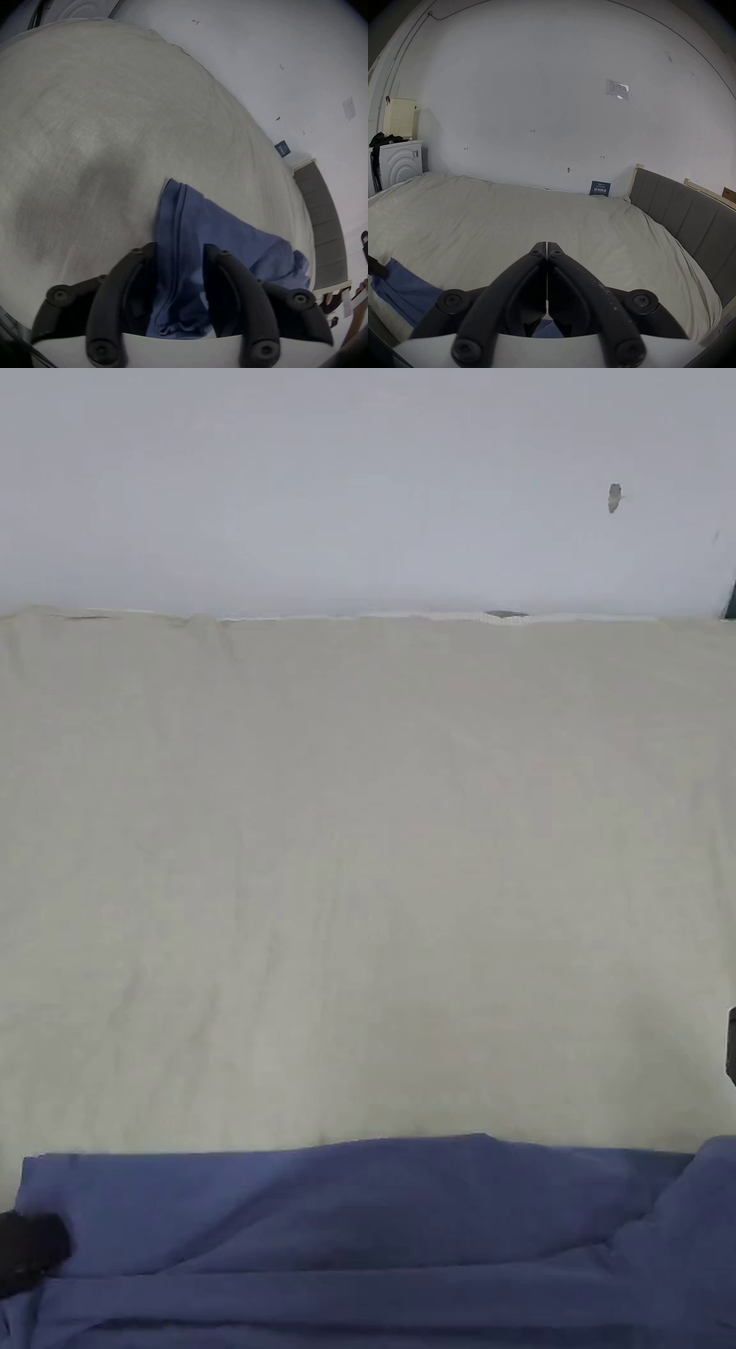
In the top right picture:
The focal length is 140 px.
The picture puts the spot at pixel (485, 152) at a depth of 1123mm.
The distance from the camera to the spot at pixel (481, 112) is 1021mm.
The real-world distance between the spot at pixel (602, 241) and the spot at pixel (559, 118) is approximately 939mm.
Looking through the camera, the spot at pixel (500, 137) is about 1085mm away.
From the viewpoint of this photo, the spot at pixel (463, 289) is 237mm away.
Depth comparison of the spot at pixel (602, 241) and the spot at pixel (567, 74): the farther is the spot at pixel (567, 74).
